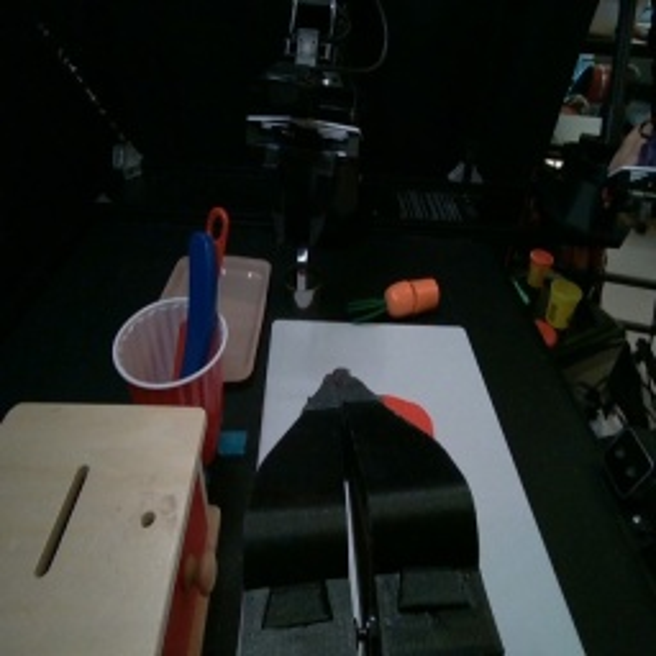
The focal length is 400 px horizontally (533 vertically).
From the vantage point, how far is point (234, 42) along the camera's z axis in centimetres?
76.3

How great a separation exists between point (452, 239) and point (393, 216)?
11.7 centimetres

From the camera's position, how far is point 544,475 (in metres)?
0.430

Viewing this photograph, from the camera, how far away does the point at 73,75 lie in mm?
681

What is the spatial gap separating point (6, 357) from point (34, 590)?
36.9cm

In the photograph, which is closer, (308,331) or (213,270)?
(213,270)

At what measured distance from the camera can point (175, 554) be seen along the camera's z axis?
9.72 inches

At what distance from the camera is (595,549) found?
381mm

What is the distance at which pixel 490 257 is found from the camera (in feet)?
2.311

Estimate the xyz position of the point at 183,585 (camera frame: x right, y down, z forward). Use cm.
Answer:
(-10.1, 13.2, 27.7)

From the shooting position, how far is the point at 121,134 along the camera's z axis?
2.709ft

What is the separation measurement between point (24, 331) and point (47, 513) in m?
0.364

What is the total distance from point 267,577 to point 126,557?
0.218m

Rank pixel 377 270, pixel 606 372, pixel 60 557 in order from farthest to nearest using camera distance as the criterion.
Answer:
pixel 606 372, pixel 377 270, pixel 60 557

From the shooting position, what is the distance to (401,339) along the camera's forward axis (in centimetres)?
55.6

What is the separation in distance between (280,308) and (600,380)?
2.857 feet

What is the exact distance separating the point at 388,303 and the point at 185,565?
1.269 ft

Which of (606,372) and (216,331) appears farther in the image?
(606,372)

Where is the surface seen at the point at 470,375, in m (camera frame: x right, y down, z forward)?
(0.182, 0.042, 0.519)

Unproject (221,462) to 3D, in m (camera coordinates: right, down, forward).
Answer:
(-0.112, 0.102, 0.419)

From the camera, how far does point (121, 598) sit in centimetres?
22.8

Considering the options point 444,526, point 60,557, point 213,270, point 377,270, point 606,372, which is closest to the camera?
point 444,526

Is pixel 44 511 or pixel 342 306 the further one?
pixel 342 306
